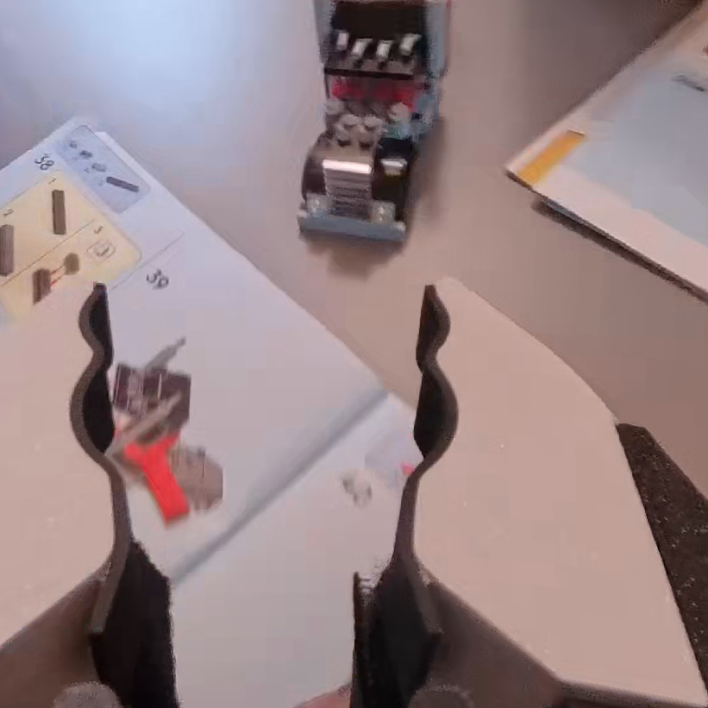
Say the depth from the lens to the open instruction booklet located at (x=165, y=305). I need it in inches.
9.8 inches

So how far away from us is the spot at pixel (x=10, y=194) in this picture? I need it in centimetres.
28.3 centimetres

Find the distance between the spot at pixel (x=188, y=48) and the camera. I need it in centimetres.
32.1 centimetres

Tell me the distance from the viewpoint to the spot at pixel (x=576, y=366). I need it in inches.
9.0 inches

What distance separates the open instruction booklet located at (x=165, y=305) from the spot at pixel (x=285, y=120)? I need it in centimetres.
10.1 centimetres

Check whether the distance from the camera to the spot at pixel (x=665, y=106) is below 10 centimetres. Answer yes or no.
no

